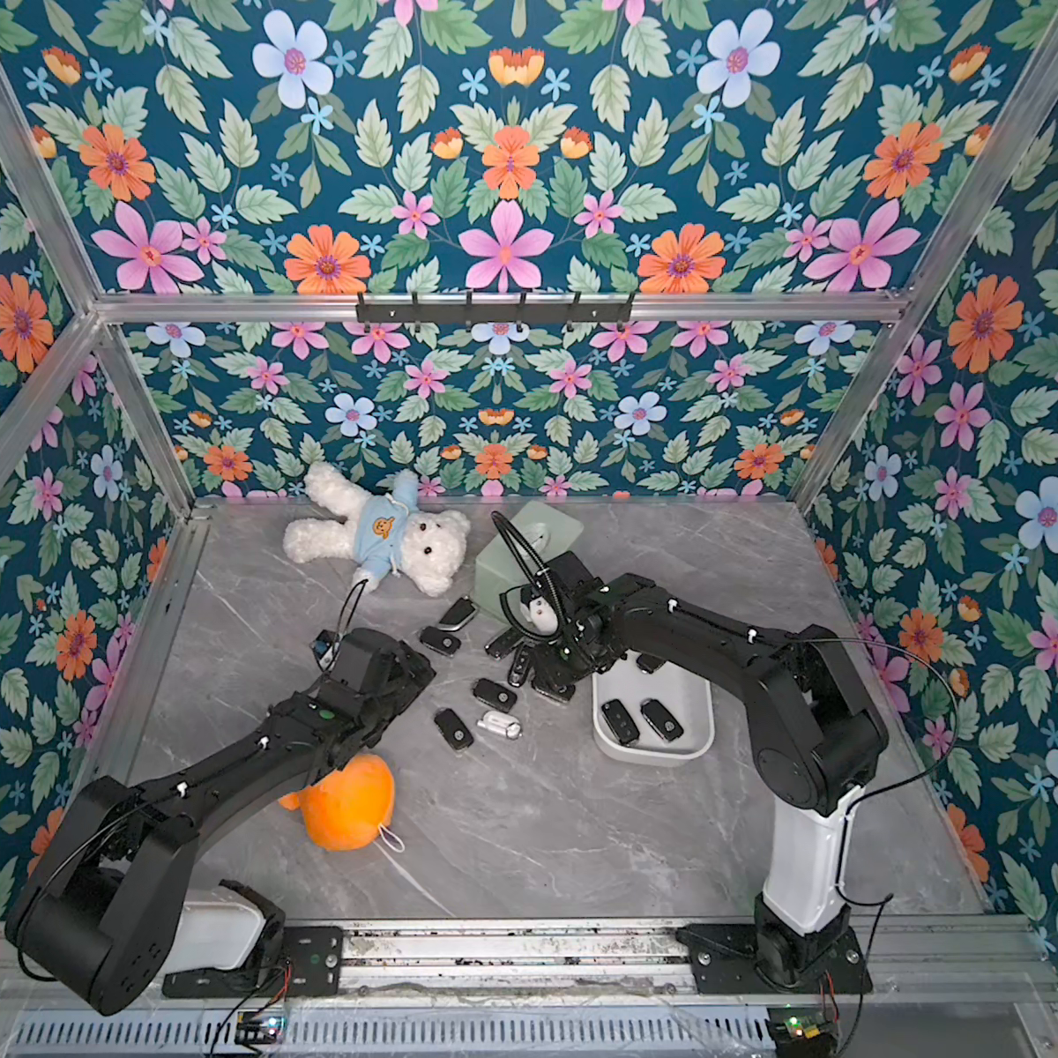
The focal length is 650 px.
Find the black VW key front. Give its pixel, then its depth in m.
(457, 736), 0.919 m
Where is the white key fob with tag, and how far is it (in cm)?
(510, 726), 93.1 cm
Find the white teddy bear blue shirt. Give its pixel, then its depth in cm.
(391, 535), 106.7 cm
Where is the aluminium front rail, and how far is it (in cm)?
(527, 960), 76.2 cm
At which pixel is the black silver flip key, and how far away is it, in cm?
(463, 612), 104.7 cm
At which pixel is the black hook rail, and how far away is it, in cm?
(525, 313), 93.4 cm
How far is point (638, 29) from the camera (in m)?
0.705
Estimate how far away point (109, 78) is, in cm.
74.3
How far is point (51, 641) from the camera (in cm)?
89.5
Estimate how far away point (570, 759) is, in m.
0.912
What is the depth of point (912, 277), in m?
0.920
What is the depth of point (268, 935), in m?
0.658
